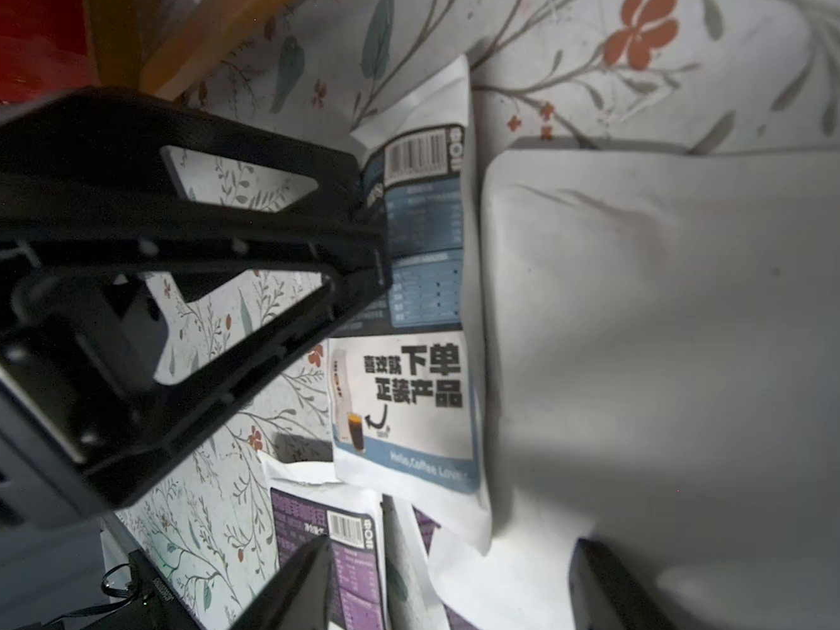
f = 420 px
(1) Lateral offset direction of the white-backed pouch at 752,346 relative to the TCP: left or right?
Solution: Right.
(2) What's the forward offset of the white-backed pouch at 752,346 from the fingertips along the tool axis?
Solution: 1.3 centimeters.
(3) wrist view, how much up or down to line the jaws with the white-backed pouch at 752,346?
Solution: Up 4.6 centimeters.
